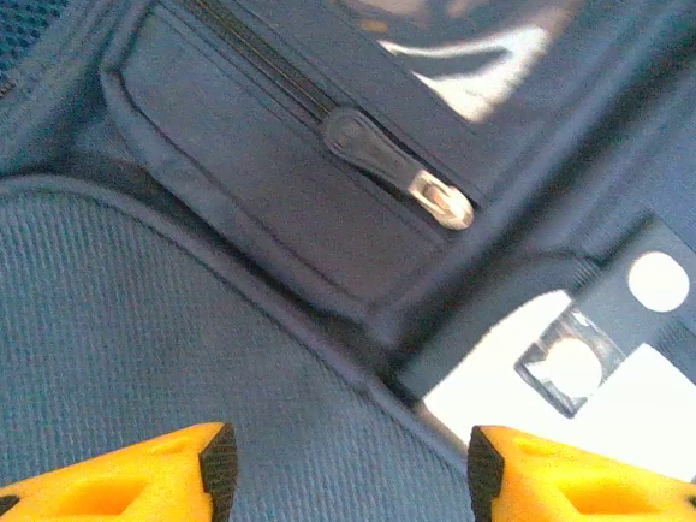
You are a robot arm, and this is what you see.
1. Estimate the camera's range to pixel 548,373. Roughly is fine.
13 centimeters.
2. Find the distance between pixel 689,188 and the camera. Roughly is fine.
13 centimeters.
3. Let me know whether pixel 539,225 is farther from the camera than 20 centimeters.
No.
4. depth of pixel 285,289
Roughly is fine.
13 centimeters.
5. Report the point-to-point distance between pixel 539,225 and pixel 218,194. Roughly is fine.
9 centimeters.
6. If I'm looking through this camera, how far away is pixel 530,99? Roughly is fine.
13 centimeters.
